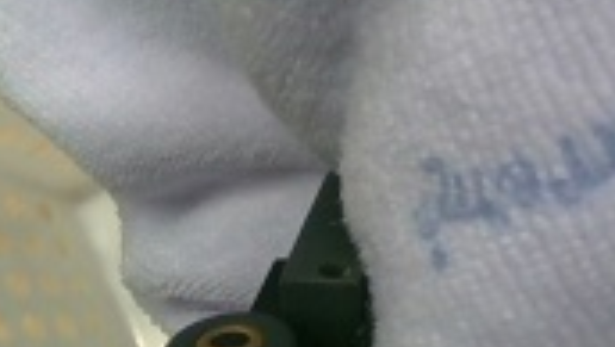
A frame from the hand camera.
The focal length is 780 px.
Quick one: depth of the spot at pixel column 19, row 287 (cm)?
around 27.2cm
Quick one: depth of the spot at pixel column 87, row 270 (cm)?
around 30.9cm
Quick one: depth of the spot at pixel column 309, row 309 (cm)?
around 7.6cm
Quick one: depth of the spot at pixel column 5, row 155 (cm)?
around 29.4cm
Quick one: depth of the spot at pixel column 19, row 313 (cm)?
around 26.5cm
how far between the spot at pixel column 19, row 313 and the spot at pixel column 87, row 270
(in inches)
around 1.8in
